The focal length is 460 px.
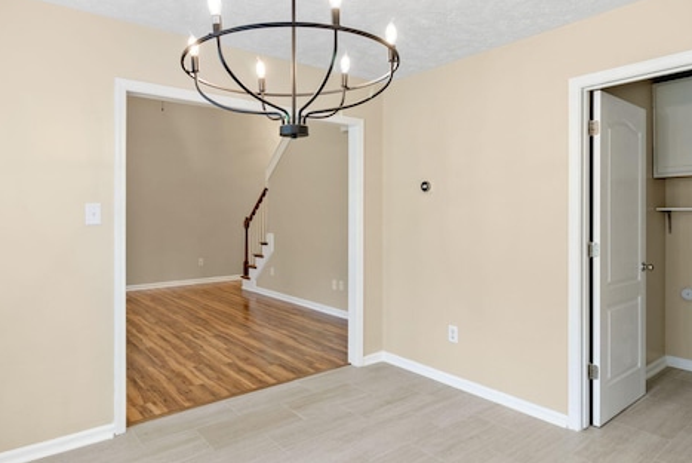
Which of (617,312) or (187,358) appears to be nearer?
(617,312)

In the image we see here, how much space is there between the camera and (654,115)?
397 cm

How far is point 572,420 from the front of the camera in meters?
2.96

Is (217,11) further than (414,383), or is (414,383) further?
(414,383)

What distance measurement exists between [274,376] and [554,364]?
2095 mm

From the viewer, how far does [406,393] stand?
3497 mm

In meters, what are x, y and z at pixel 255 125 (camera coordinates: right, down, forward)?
(-1.73, -2.03, 8.64)

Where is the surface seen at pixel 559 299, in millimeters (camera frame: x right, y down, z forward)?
(1349, 422, 3002)

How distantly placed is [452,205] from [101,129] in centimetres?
250

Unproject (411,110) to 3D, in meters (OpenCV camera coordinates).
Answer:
(0.55, -1.03, 3.88)

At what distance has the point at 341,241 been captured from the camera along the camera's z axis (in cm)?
572

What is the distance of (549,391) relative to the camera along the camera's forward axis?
3.08 metres

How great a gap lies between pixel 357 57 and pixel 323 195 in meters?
2.73

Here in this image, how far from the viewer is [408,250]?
3984 mm

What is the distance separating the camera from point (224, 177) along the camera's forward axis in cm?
829

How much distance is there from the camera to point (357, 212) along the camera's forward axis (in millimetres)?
4012

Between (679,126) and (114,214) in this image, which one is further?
(679,126)

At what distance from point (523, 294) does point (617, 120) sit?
1.28 metres

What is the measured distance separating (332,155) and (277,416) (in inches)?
136

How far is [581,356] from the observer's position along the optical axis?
294 cm

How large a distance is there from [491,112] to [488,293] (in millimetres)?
1304

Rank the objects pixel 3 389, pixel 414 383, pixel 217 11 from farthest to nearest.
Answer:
pixel 414 383 → pixel 3 389 → pixel 217 11

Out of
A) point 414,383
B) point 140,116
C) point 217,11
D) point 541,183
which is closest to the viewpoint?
point 217,11
